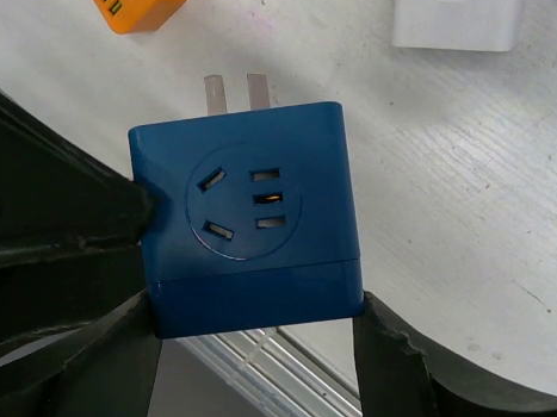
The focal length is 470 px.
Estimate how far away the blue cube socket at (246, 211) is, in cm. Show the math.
Physical span ≈ 5.7 cm
Edge pixels: (234, 113), (260, 326)
Span in the image = √((260 − 234)² + (326 − 113)²) = 215 px
Depth = focal length × physical span ÷ span in the image = 470 × 5.7 ÷ 215 = 12.5 cm
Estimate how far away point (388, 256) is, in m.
0.312
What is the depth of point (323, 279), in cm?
12.5
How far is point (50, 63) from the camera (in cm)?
37.9
